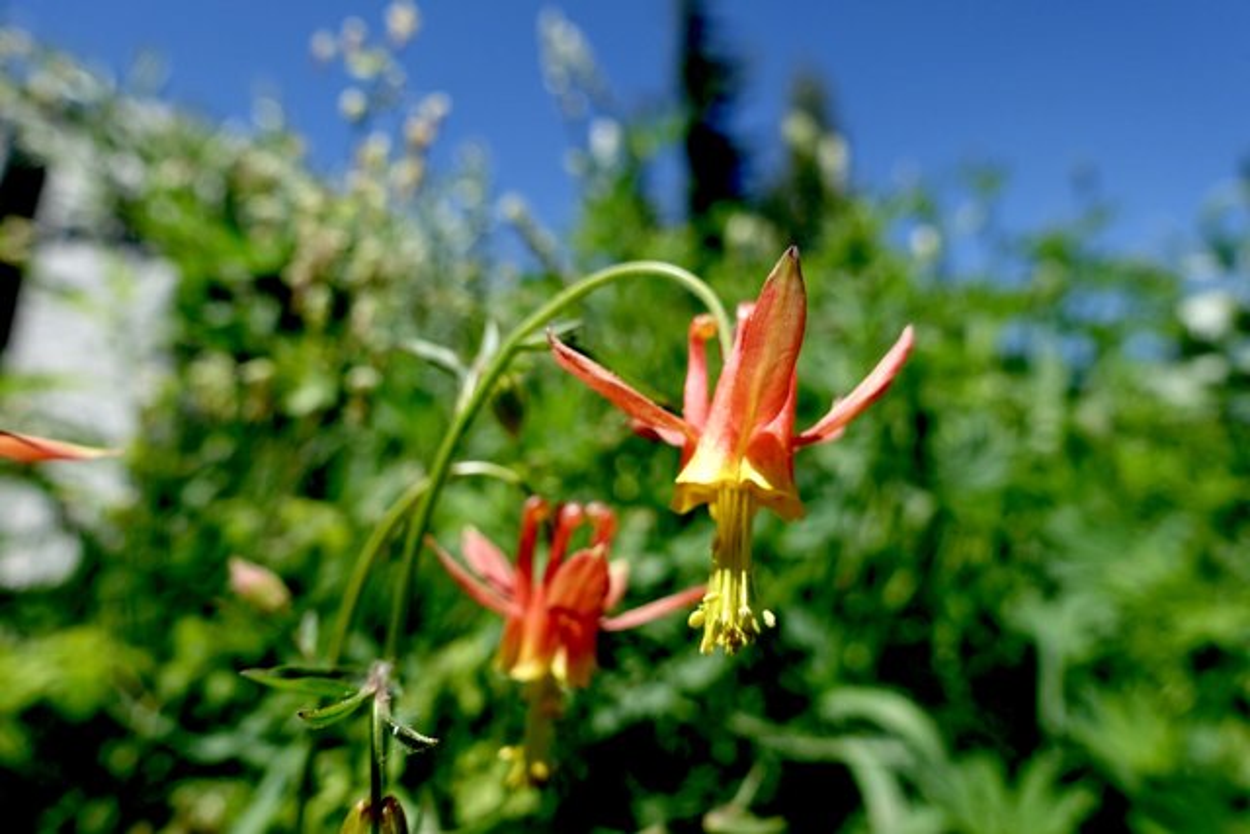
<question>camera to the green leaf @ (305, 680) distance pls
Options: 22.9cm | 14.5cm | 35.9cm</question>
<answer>14.5cm</answer>
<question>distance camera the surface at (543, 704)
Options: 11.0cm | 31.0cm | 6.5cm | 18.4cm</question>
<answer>18.4cm</answer>
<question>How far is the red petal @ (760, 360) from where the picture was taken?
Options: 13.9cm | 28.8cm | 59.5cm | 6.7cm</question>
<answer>13.9cm</answer>
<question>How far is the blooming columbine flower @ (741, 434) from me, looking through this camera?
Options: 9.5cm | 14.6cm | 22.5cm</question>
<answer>14.6cm</answer>
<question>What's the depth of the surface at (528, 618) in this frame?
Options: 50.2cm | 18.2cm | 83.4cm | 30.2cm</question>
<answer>18.2cm</answer>
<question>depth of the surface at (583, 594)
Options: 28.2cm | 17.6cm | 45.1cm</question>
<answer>17.6cm</answer>
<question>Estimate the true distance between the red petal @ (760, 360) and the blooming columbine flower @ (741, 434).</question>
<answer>1.0cm</answer>
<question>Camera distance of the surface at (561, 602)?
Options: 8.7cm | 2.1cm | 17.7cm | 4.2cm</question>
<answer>17.7cm</answer>
